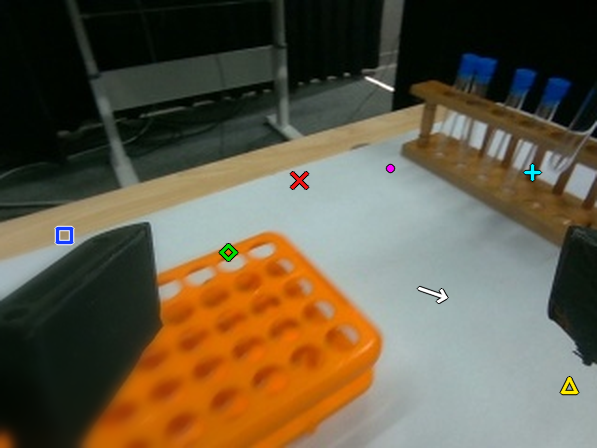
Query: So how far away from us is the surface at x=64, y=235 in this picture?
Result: Roughly 15.8 inches.
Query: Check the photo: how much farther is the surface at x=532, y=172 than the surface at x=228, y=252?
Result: Roughly 5.0 inches.
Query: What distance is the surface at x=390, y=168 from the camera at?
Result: Roughly 18.2 inches.
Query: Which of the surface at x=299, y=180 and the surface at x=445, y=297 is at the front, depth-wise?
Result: The surface at x=445, y=297.
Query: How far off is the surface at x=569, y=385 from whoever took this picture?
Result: Roughly 9.7 inches.
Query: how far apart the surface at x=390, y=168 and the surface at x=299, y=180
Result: Roughly 4.2 inches.
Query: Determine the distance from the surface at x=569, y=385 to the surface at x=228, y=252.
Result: Roughly 9.2 inches.
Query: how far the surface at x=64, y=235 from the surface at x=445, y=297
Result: Roughly 14.1 inches.
